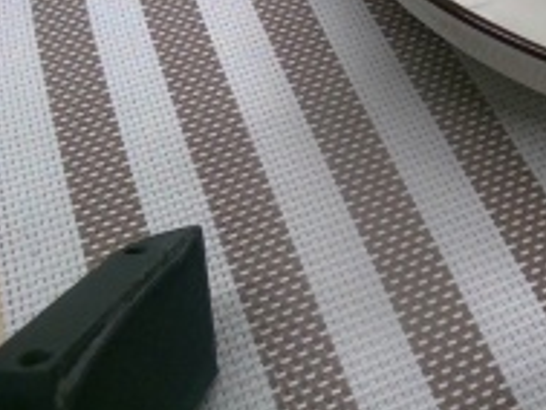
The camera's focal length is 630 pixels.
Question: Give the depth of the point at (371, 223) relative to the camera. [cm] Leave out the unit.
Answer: 11.1

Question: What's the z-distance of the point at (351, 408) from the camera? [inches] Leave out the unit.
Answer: 3.8

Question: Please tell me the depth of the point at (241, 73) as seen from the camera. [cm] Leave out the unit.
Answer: 13.5

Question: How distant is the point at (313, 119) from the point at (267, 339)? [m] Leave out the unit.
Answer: 0.045

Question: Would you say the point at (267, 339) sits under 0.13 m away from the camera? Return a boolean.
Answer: true

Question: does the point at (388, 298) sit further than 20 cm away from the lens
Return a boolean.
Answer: false

